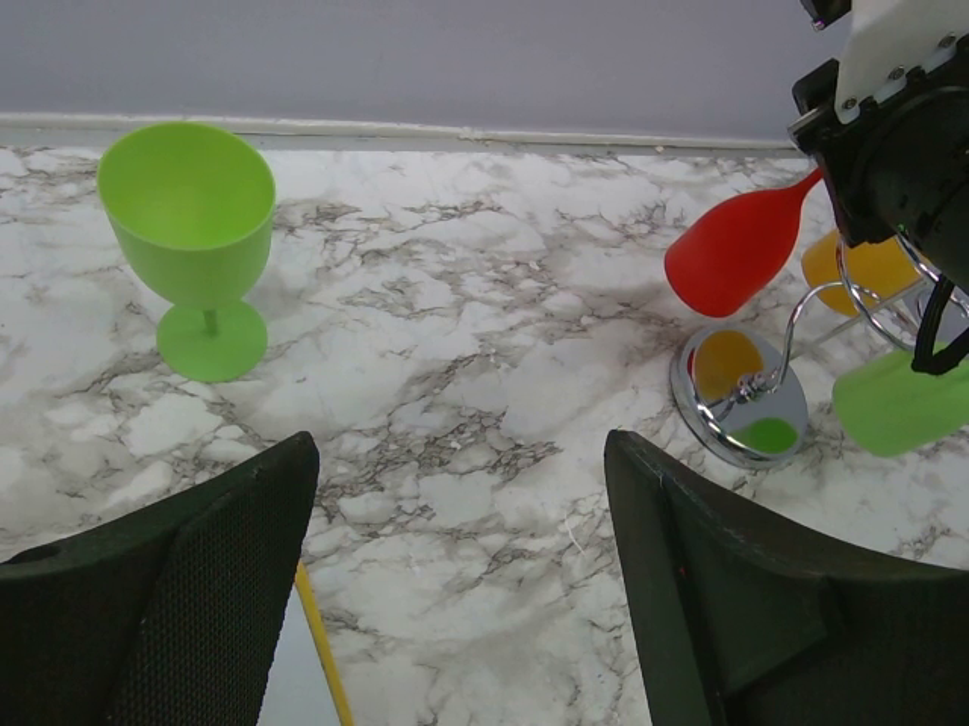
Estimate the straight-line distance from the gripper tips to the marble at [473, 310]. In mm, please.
383 millimeters.
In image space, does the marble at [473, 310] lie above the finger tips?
Yes.
